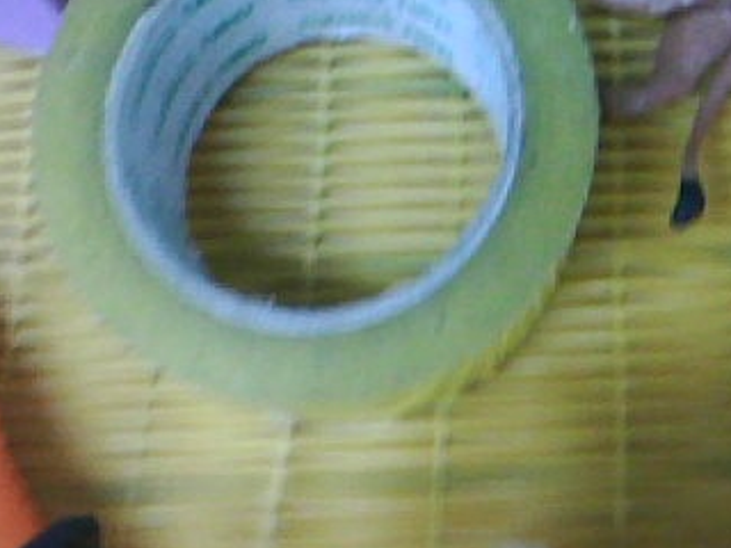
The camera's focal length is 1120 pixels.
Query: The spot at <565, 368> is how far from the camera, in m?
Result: It's about 0.257 m away.
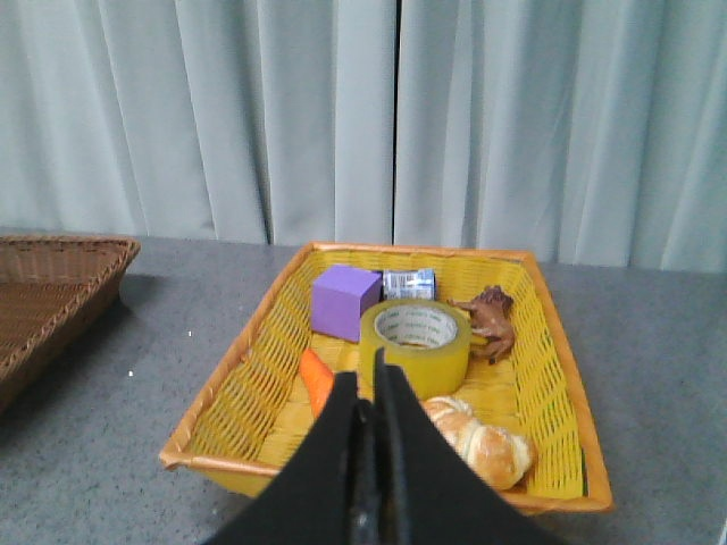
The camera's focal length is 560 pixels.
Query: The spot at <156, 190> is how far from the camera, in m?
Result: It's about 0.863 m away.
